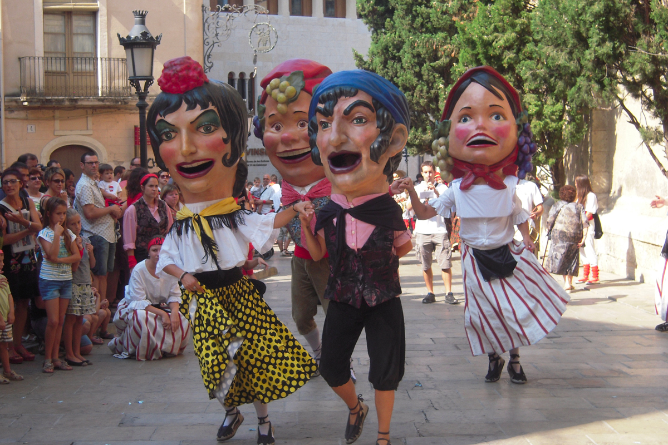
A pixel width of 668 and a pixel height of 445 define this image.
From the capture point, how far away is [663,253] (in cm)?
661

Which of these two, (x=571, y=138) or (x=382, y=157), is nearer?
(x=382, y=157)

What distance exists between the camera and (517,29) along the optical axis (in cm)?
1095

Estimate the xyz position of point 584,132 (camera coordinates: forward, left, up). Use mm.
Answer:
(11102, -4081, 1463)

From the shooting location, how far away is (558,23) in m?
9.12

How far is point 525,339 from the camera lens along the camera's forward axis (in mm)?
4934

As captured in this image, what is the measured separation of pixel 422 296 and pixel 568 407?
478 cm

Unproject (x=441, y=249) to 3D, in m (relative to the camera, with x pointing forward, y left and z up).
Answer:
(8.84, -1.39, -0.35)

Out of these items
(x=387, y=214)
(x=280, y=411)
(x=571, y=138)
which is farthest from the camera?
(x=571, y=138)

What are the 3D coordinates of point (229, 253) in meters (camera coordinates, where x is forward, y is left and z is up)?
(4.05, 0.62, -0.18)

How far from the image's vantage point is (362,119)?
398 centimetres

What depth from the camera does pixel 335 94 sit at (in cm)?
402

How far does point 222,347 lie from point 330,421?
0.97m

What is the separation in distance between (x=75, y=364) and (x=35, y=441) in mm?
1824

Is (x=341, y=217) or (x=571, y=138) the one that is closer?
(x=341, y=217)

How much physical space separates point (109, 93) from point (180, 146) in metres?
16.2

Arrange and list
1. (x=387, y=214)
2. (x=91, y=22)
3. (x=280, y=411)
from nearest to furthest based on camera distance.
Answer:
(x=387, y=214), (x=280, y=411), (x=91, y=22)

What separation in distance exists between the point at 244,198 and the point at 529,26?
25.2 ft

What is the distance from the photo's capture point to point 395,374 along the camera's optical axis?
3.81 meters

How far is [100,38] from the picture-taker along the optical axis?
19.0 m

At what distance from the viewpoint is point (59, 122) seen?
19203mm

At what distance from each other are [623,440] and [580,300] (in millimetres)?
4929

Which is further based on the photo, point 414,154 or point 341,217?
point 414,154
